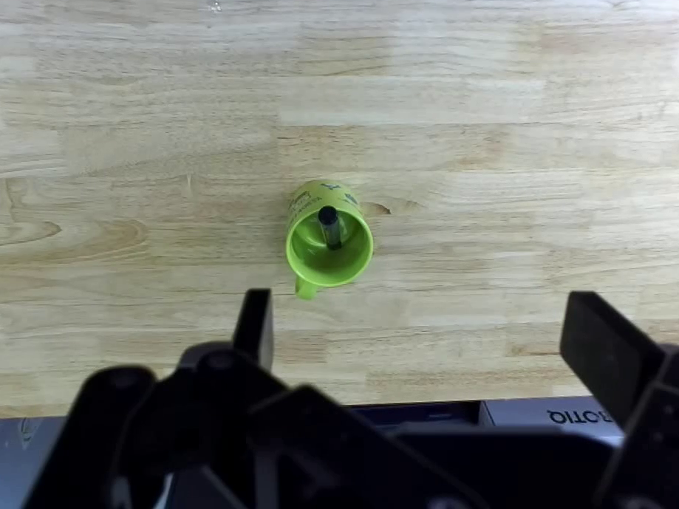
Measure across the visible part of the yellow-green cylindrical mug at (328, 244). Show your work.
Physical size: about 11.6 cm
Edges: (311, 181), (339, 284)
Apparent size = sqrt((339 - 311)^2 + (284 - 181)^2) = 107 px
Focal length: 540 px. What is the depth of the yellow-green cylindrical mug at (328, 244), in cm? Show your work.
Depth = focal length * physical size / apparent size = 540 * 11.6 / 107 = 58.5 cm
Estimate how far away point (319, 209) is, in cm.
50.0
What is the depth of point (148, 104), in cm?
55.6
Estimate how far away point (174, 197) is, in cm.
59.8
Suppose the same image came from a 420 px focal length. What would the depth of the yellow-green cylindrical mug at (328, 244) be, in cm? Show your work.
Depth = focal length * physical size / apparent size = 420 * 11.6 / 107 = 45.5 cm
